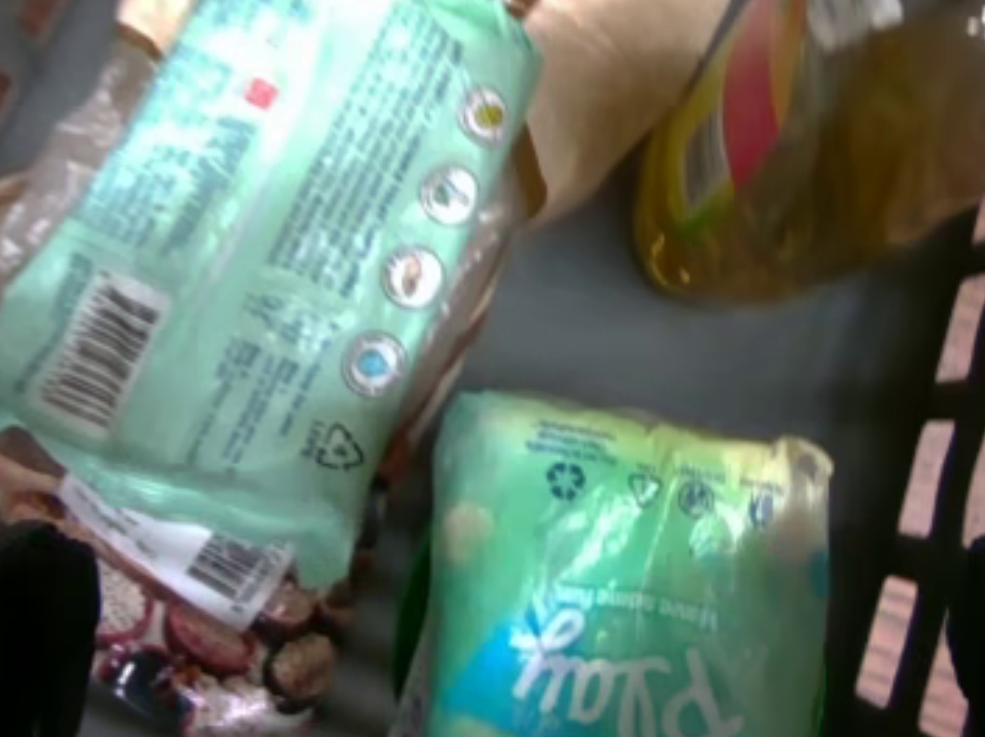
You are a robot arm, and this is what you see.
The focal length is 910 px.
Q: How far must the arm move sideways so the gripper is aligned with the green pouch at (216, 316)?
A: Left 2.2 in.
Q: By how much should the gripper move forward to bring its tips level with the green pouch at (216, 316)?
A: 3.1 in.
